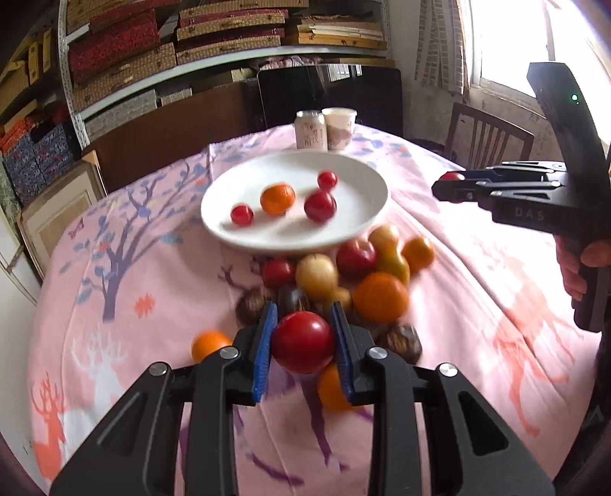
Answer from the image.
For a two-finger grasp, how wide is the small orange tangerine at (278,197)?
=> 4 cm
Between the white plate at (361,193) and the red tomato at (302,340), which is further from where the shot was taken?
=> the white plate
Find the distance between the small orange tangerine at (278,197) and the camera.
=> 28 cm
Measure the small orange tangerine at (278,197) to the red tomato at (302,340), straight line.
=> 22 cm
